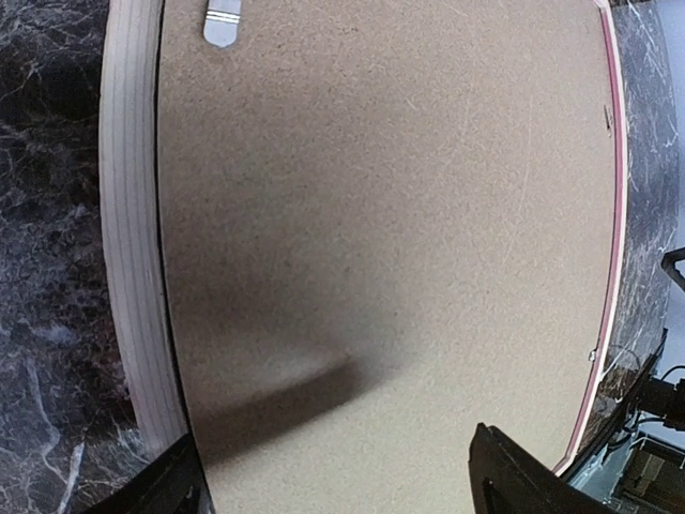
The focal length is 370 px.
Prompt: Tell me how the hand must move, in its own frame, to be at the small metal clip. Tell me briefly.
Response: Should be 3.3 centimeters to the left, 11.3 centimeters up and 4.1 centimeters forward.

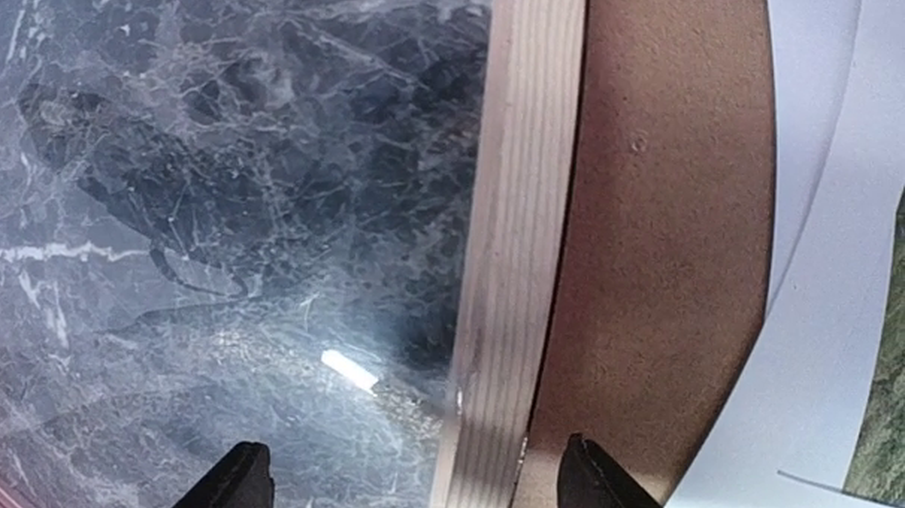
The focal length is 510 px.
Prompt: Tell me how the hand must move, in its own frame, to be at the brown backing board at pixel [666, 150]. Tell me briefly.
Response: Should be 5.6 centimeters to the right, 5.5 centimeters up and 3.7 centimeters forward.

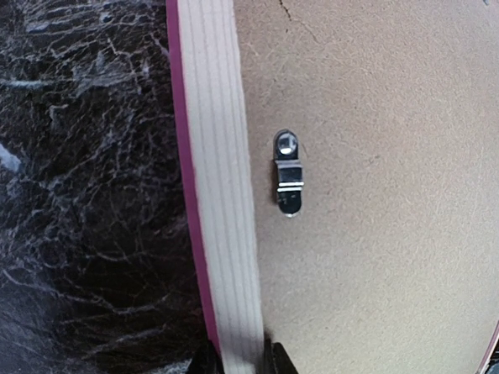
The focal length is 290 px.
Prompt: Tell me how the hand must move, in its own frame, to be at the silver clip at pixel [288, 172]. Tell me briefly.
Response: Should be 1.4 centimeters to the right, 6.0 centimeters up and 2.1 centimeters forward.

